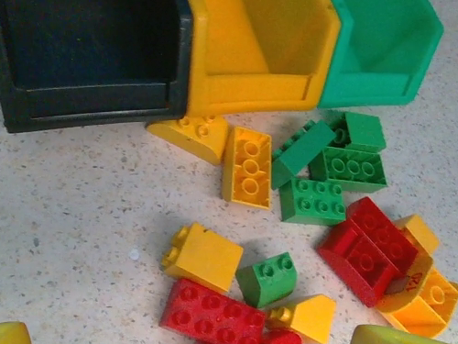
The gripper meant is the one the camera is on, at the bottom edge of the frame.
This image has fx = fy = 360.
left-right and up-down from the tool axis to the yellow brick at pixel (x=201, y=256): Right 0.7 cm / down 5.5 cm.
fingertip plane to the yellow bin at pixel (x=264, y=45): 30.2 cm.
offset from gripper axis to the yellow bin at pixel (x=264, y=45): Right 6.9 cm / up 6.1 cm.
